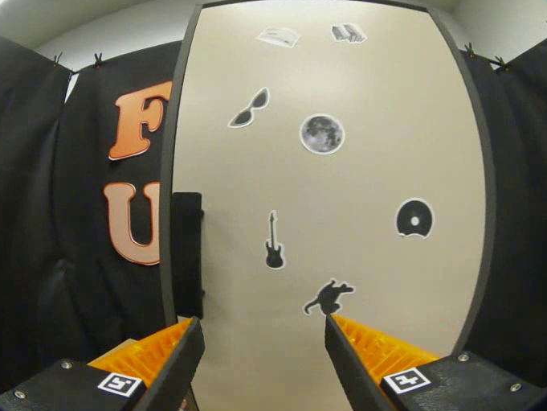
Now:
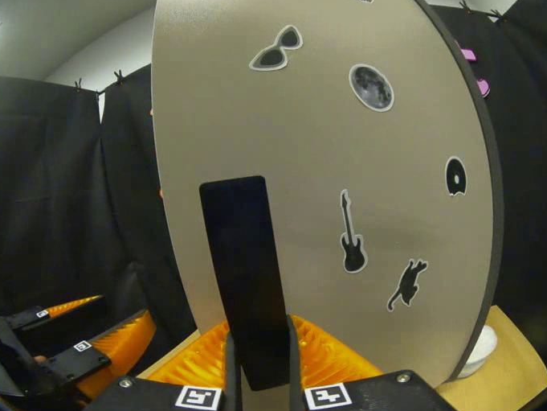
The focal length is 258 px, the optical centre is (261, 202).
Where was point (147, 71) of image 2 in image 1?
[126, 60]
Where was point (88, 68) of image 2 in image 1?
[75, 46]
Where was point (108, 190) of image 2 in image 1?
[52, 176]
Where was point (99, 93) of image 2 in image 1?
[73, 73]
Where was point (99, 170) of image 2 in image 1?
[48, 152]
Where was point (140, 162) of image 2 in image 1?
[92, 152]
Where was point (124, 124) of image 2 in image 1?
[87, 111]
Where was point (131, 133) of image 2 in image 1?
[90, 119]
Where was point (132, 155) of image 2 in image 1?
[85, 143]
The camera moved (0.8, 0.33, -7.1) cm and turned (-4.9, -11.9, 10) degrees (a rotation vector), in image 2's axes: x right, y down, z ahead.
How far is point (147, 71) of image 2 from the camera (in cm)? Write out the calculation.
In image 1: (126, 60)
Lens distortion: too large to triangulate
Depth ≈ 87.1 cm
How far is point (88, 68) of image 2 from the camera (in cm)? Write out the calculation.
In image 1: (75, 46)
Lens distortion: too large to triangulate
Depth ≈ 135.8 cm
